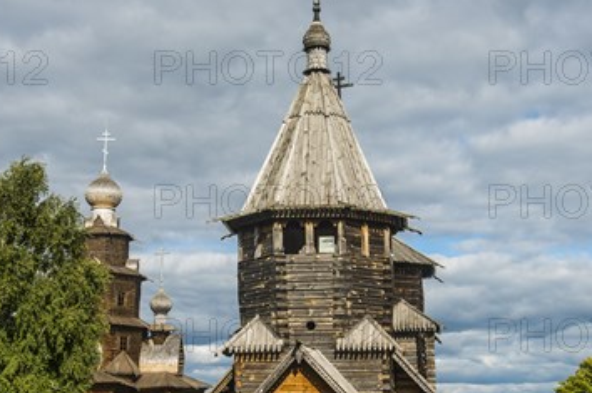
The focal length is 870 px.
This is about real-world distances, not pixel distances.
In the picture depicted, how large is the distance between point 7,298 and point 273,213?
11.2m

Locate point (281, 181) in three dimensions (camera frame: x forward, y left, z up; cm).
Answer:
(3090, 50, 53)

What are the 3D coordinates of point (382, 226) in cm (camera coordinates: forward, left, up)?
(3075, -306, -107)

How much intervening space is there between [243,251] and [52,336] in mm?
8495

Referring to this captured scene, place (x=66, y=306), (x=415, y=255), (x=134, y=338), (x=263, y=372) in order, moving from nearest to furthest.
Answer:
1. (x=263, y=372)
2. (x=66, y=306)
3. (x=415, y=255)
4. (x=134, y=338)

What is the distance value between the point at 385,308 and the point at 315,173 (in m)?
5.38

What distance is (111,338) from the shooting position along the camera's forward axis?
53105 mm

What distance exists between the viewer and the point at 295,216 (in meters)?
29.7

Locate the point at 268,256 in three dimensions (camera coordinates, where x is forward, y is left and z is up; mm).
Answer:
(29713, 941, -2066)

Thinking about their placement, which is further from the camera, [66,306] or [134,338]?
[134,338]

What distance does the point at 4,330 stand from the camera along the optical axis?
109 feet

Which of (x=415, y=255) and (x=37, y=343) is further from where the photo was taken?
(x=415, y=255)

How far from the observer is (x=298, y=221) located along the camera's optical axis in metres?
29.9

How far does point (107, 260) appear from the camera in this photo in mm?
54204

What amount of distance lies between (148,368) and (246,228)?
85.1 ft

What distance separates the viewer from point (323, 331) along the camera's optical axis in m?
28.7

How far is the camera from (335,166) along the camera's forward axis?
102ft

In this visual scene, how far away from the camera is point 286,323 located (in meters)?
28.8

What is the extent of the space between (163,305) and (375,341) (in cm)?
3438

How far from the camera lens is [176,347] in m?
54.7

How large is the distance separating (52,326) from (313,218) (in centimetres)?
1128

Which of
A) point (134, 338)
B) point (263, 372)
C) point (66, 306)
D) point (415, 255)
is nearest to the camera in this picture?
point (263, 372)
